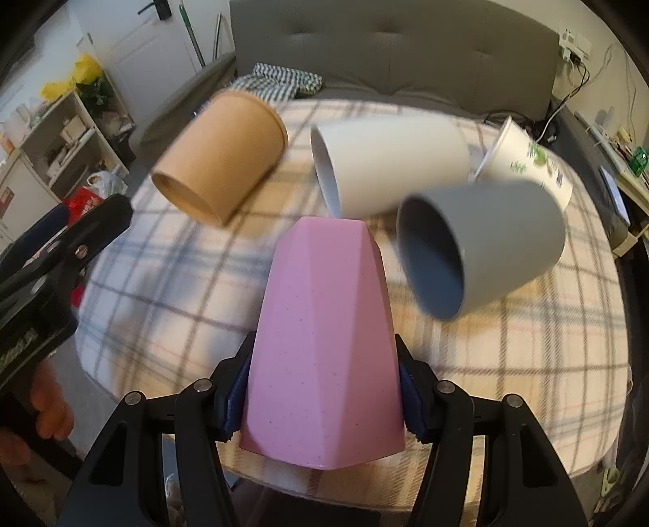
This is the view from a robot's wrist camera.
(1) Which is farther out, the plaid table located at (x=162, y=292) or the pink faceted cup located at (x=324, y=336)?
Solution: the plaid table
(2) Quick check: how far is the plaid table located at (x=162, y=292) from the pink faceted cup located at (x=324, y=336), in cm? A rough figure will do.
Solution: 16 cm
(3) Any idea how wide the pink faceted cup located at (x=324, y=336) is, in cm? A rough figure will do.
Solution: 5 cm
